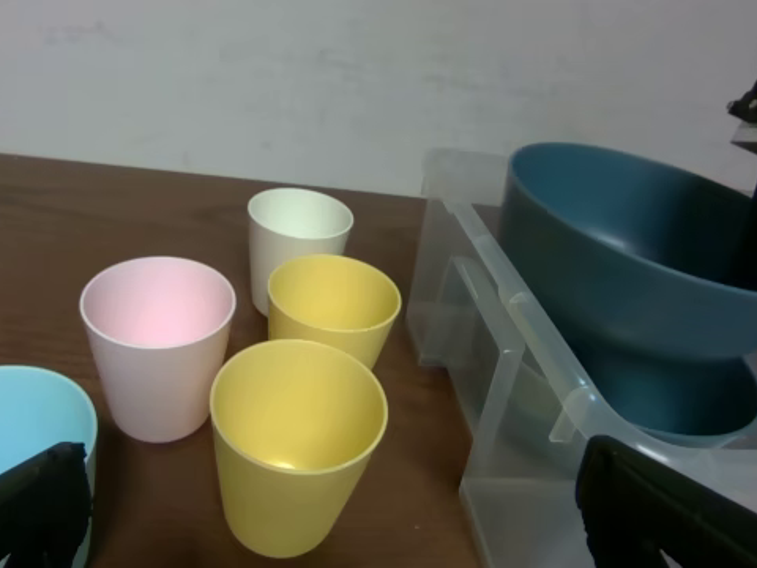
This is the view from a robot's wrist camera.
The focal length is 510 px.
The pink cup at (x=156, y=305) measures 6 centimeters across.
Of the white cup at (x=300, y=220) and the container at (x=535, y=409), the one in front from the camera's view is the container.
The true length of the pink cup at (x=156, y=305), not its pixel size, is 10 centimeters.
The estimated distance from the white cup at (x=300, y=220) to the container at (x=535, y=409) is 24 centimeters.
